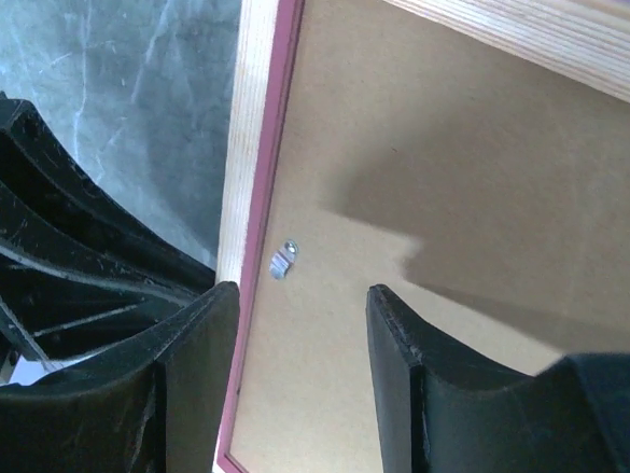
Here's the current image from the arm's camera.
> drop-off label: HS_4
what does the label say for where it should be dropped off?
the drop-off label says HS_4.
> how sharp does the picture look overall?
a bit soft and grainy
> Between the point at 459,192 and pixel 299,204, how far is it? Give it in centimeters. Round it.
Somewhere around 6 centimetres.
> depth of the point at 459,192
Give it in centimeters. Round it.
About 13 centimetres from the camera.
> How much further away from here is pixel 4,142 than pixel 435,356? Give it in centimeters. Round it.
I'd say 8 centimetres.
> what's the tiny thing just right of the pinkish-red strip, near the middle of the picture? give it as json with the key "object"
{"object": "small shiny silvery piece"}
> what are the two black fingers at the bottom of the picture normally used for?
gripping and picking things up
